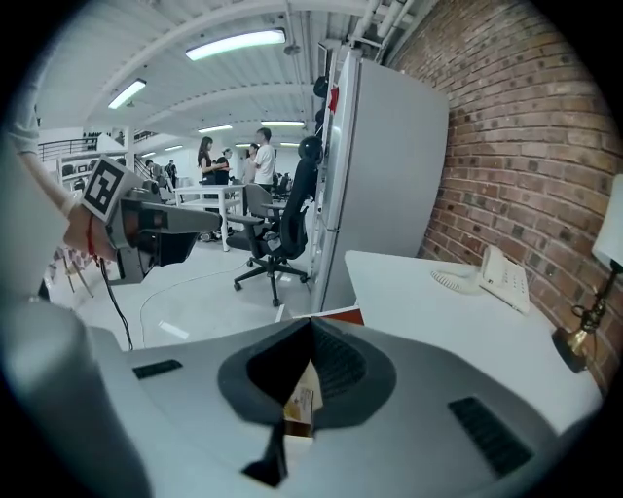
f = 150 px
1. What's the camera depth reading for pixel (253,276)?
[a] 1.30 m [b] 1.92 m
[a] 1.30 m
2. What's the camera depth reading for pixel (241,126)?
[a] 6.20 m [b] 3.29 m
[b] 3.29 m
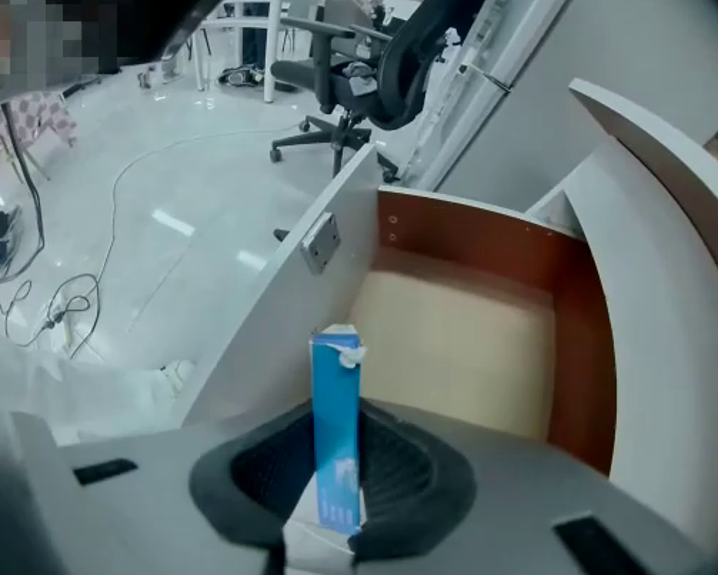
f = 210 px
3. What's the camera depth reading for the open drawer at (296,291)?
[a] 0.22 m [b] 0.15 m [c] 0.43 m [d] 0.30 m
[b] 0.15 m
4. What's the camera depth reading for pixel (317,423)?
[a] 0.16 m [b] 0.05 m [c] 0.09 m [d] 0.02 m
[c] 0.09 m
